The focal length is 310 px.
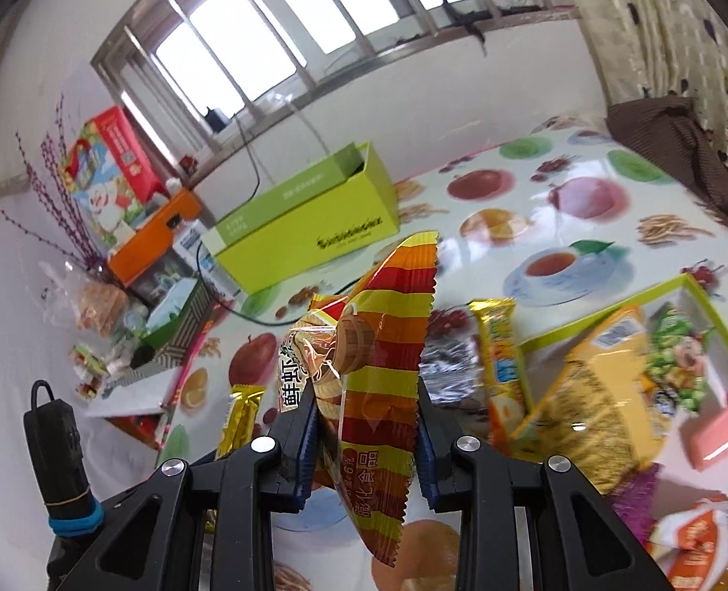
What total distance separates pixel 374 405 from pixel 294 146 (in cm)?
62.8

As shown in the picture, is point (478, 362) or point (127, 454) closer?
point (478, 362)

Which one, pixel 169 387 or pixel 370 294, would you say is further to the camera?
pixel 169 387

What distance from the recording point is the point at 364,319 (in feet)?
0.285

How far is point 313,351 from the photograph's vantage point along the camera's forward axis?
0.113 meters

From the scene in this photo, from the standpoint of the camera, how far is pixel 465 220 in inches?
13.16

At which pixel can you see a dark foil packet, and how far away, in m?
(448,371), 0.201 m

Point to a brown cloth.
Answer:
[677,151]

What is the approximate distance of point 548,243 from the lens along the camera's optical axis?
9.76 inches

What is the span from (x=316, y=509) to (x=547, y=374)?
186 millimetres

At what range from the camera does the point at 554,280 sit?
22.0cm

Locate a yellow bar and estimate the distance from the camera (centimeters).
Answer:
[501,360], 17.8 centimeters

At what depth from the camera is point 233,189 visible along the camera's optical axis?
64.9 cm

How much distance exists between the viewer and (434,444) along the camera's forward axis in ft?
0.243

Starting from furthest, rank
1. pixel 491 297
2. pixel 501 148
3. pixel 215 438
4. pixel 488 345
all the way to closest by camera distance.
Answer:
pixel 501 148 > pixel 215 438 > pixel 491 297 > pixel 488 345

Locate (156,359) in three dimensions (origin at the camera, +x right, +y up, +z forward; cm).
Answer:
(-37.4, -11.1, 45.2)

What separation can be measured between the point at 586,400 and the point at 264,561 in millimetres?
131

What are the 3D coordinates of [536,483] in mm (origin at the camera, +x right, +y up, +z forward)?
(45, -48, 59)

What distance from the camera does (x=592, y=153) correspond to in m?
0.291

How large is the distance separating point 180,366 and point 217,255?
0.679 ft

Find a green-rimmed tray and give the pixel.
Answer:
(682, 286)
